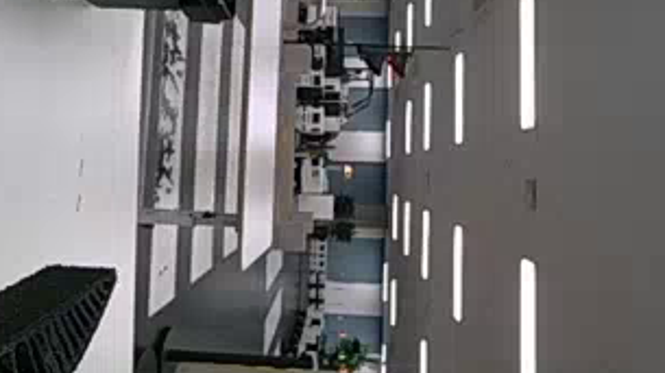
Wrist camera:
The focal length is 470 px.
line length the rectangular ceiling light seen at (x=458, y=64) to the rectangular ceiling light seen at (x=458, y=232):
93 inches
